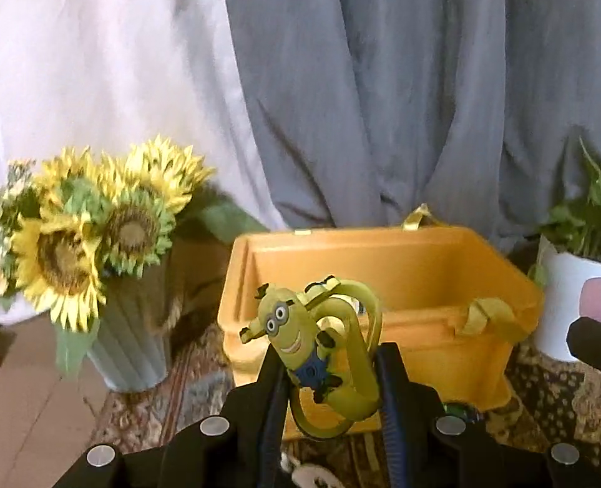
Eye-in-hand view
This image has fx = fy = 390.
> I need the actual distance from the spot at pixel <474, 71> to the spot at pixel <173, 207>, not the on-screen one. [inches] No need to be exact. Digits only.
14
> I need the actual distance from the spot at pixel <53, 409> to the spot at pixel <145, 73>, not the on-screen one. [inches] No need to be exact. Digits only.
17
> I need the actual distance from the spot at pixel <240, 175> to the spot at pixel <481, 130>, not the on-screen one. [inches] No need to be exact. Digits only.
12
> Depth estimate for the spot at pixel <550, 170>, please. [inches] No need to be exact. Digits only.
18
